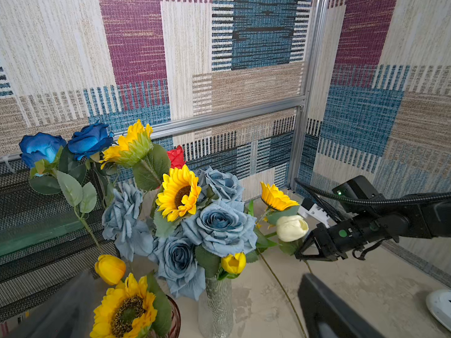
From the gripper's perspective, how far above or below its aim is the big sunflower located at (124, 317), in m? A rough figure will do. -> down by 0.20
am I lined up on the close sunflower located at (135, 144) to within 0.04 metres
Reply YES or NO. -> NO.
Straight-line distance, gripper fingertips to the yellow tulip bud located at (110, 266), in m? A rough figure will do. Digits only. -> 0.25
How far do I need to slide sideways to line up with the big sunflower located at (124, 317), in m? A rough figure will do. -> left by 0.10
Can you confirm the jaws are lined up with the small sunflower located at (184, 202) to within 0.04 metres? Reply YES or NO. -> NO.
